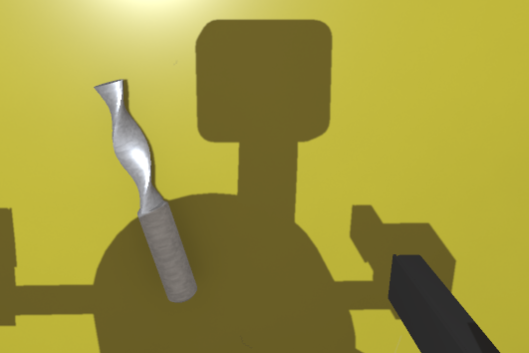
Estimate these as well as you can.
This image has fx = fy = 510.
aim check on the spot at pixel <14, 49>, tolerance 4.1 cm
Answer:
Nope
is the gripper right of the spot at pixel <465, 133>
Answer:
Nope
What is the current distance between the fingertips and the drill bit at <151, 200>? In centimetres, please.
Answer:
Approx. 5.5 cm
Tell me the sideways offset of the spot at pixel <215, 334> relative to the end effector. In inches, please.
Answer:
0.7 in right
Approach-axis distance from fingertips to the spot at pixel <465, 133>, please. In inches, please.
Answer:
Approx. 2.5 in
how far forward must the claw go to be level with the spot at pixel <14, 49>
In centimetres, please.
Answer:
Approx. 6.4 cm
